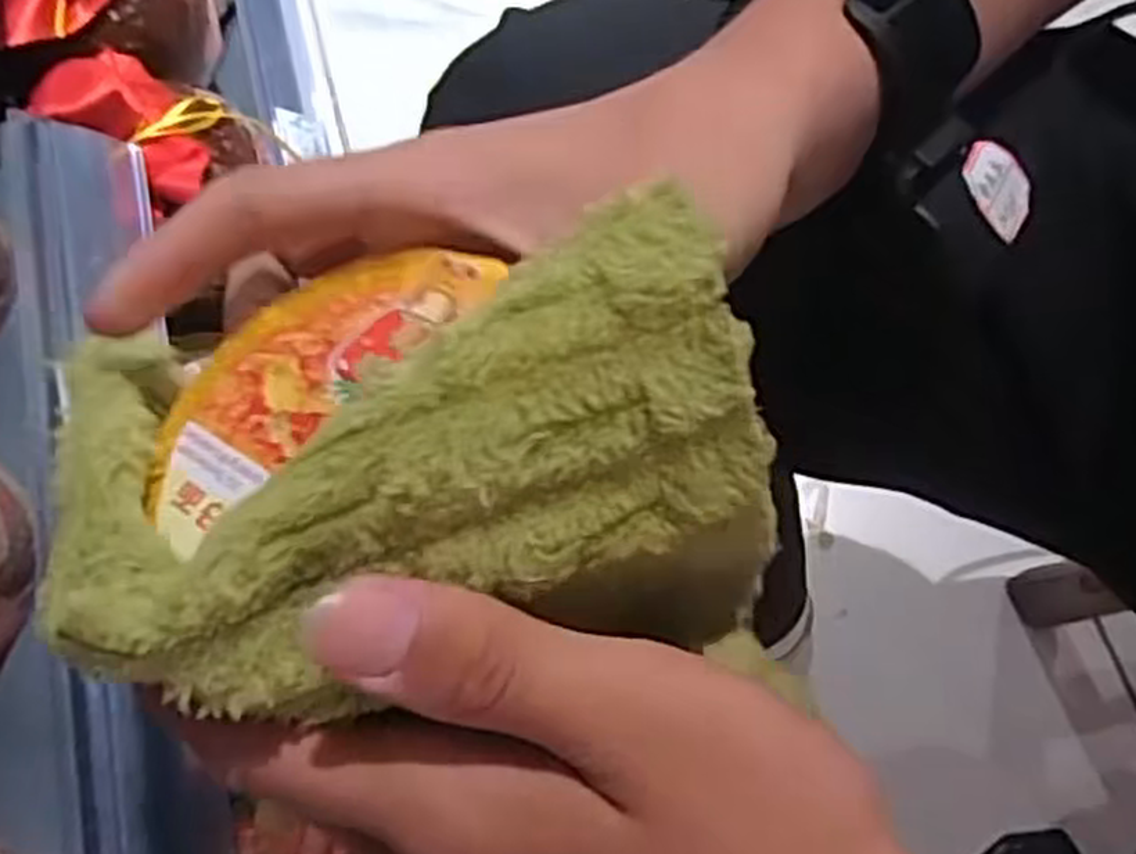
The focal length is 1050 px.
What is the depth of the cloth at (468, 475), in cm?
19.9
